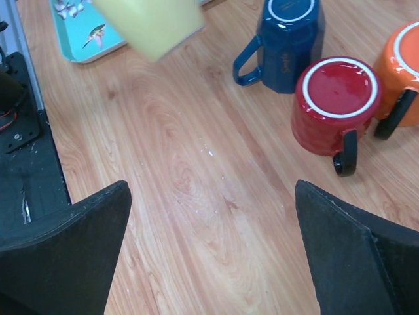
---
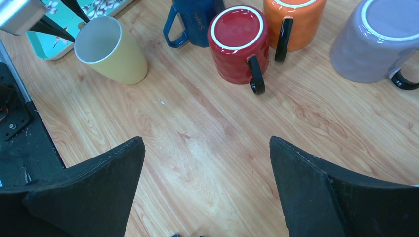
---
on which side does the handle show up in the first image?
Right.
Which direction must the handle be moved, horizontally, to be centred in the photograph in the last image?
Left.
